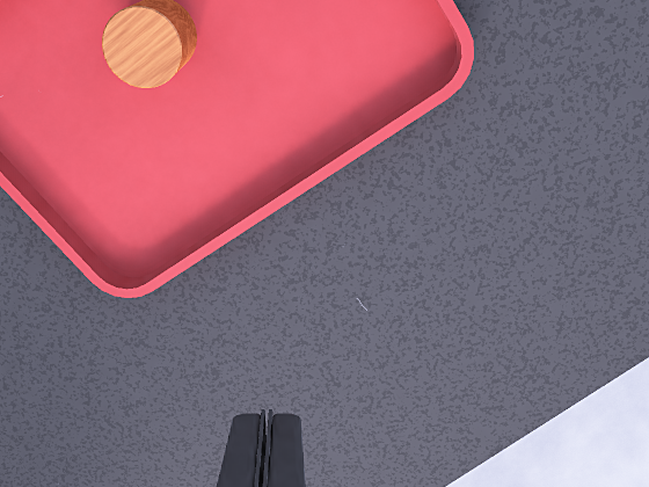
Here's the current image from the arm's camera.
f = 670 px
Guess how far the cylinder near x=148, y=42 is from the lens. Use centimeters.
around 26.7 cm

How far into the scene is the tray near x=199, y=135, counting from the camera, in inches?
around 12.6 in

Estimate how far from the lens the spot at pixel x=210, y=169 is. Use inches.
around 12.9 in

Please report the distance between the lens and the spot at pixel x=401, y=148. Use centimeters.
around 32.6 cm

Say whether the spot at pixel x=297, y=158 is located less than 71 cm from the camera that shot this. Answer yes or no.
yes

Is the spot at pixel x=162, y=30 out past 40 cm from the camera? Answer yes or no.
no

